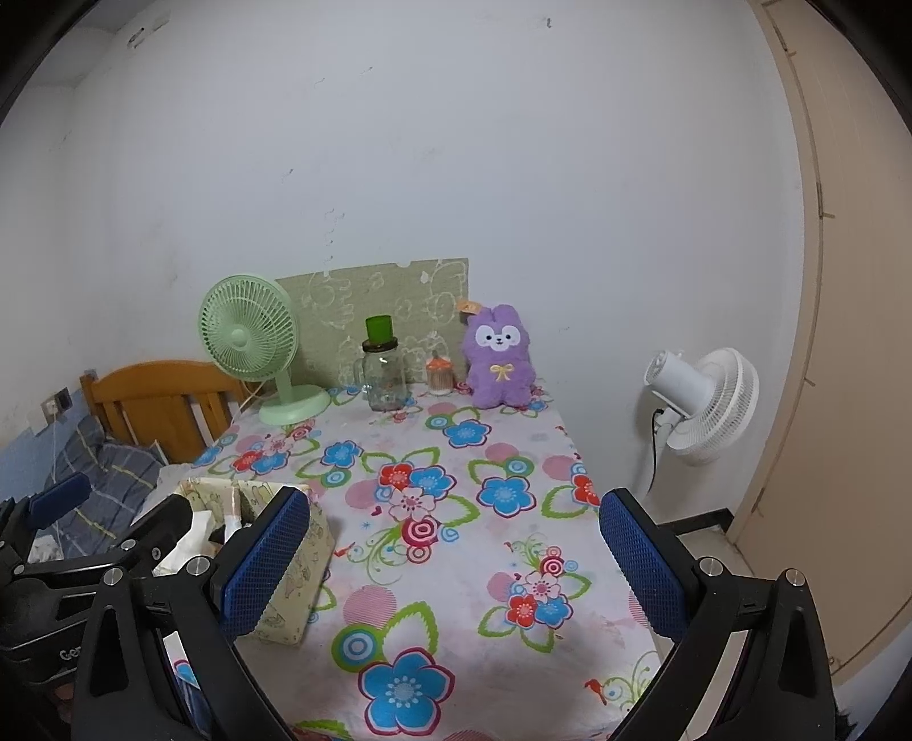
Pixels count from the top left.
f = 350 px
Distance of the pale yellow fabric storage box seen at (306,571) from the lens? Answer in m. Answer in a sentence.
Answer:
The pale yellow fabric storage box seen at (306,571) sits 0.299 metres from the camera.
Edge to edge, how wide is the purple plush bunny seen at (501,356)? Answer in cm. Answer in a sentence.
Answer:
The breadth of the purple plush bunny seen at (501,356) is about 12.9 centimetres.
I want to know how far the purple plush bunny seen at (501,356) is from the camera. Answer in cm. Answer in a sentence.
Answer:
The purple plush bunny seen at (501,356) lies at roughly 68.2 centimetres from the camera.
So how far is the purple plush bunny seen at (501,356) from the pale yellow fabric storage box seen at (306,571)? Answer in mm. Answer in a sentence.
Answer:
In the real scene, the purple plush bunny seen at (501,356) and the pale yellow fabric storage box seen at (306,571) are separated by 518 millimetres, point to point.
